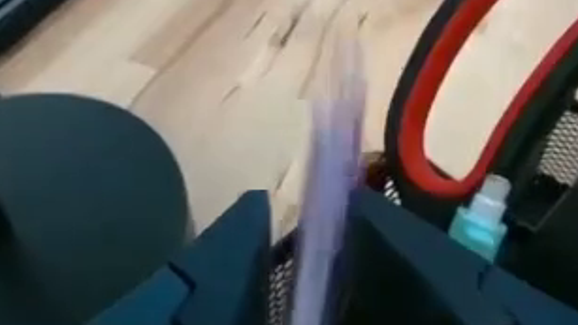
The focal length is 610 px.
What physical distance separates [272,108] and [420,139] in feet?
0.580

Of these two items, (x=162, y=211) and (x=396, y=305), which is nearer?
(x=396, y=305)

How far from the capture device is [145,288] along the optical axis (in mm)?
70

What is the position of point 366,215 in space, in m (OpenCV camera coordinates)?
(0.012, 0.008, 0.094)

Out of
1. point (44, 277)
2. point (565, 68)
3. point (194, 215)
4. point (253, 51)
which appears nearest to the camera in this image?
point (565, 68)

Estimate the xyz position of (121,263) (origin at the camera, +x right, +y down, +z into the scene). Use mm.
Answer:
(-59, 35, 215)

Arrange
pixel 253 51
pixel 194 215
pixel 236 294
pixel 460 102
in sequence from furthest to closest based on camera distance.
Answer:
pixel 253 51, pixel 460 102, pixel 194 215, pixel 236 294

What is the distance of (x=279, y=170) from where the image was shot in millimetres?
274

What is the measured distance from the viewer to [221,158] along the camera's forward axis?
0.281m

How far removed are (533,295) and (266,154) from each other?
21.6 cm

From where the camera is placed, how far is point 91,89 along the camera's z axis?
31.5 centimetres

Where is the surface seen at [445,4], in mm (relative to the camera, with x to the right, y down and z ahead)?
(32, -33, 125)

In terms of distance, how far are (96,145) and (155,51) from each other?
10.0 cm

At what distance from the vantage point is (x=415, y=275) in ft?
0.243

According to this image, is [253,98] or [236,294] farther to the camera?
[253,98]

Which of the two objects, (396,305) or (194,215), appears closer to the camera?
(396,305)

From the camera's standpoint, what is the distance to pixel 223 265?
0.076m

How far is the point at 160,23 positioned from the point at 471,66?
0.177 meters

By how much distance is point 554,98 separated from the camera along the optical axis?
0.114 meters

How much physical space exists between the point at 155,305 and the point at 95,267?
16.0 cm

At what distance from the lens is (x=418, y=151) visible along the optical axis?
13.0cm

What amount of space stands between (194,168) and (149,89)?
6.3 cm

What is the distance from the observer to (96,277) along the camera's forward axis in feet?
0.693
